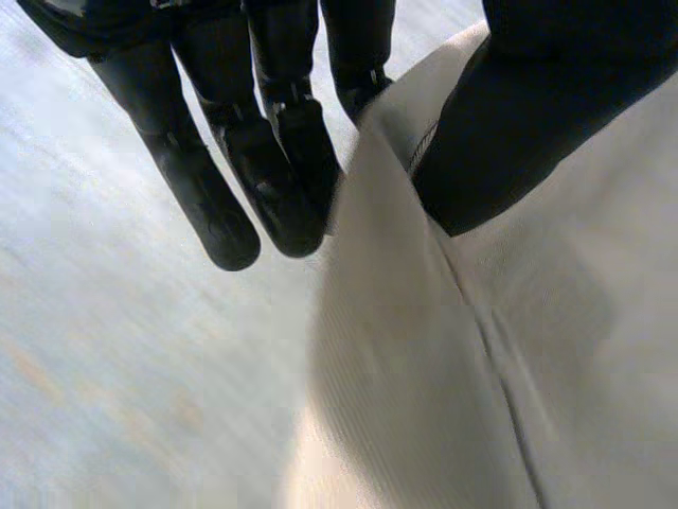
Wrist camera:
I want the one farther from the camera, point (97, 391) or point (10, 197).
Point (10, 197).
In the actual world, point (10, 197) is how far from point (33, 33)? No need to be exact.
0.32 meters.
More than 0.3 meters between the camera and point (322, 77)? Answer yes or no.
Yes.
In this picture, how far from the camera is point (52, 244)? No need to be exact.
0.59 meters.
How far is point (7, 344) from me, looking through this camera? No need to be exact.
0.54 meters.
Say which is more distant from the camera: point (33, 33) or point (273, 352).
Point (33, 33).
